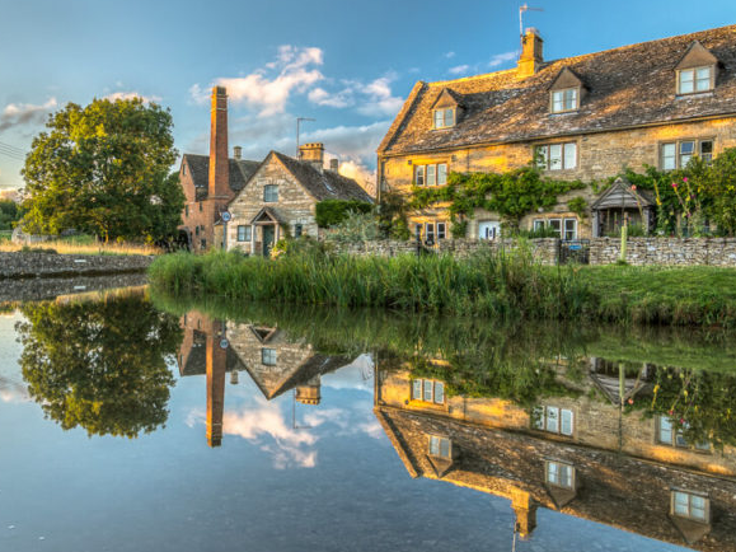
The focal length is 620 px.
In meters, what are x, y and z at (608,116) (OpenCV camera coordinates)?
(8.99, -6.08, 25.53)

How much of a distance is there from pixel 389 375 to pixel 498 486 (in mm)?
3066

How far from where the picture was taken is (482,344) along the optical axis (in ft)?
29.6

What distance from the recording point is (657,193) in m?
23.8

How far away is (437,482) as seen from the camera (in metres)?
3.56

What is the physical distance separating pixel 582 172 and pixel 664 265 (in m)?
9.70

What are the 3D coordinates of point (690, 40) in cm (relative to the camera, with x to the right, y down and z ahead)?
(1244, -924, 2679)

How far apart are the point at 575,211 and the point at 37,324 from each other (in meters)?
20.8

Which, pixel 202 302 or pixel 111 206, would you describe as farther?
pixel 111 206

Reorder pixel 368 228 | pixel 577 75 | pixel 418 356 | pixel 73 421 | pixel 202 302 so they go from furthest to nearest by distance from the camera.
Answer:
pixel 577 75 → pixel 368 228 → pixel 202 302 → pixel 418 356 → pixel 73 421

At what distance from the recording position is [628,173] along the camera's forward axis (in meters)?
24.5

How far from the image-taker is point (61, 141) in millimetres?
38735

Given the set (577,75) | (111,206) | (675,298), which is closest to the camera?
(675,298)

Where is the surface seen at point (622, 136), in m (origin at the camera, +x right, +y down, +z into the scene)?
(9.30, -5.18, 24.99)

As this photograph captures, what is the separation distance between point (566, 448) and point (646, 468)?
1.60ft

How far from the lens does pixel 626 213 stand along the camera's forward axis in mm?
24370

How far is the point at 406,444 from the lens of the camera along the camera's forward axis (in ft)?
13.8

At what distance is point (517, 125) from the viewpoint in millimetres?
27365

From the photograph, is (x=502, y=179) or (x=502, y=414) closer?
(x=502, y=414)

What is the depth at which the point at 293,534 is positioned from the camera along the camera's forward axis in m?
2.73

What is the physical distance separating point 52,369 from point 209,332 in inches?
145

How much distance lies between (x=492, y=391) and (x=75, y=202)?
38.8 meters

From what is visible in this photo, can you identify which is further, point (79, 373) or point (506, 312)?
point (506, 312)
